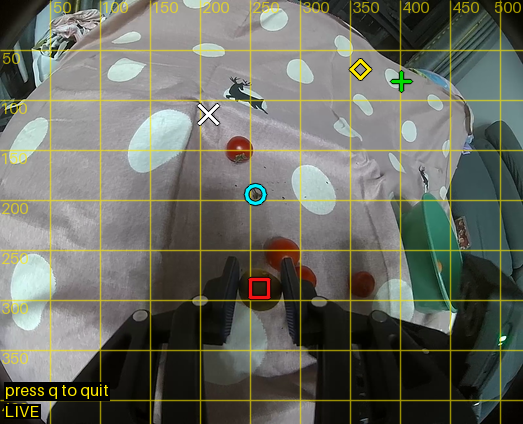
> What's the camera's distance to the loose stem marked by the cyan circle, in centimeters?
19.6 cm
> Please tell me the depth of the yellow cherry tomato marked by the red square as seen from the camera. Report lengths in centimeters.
11.0 cm
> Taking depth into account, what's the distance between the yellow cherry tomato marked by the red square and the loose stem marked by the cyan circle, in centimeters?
10.6 cm
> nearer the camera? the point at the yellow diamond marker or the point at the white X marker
the point at the white X marker
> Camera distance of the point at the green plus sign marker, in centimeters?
41.5 cm
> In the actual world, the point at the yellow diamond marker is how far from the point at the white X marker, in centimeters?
48.7 cm
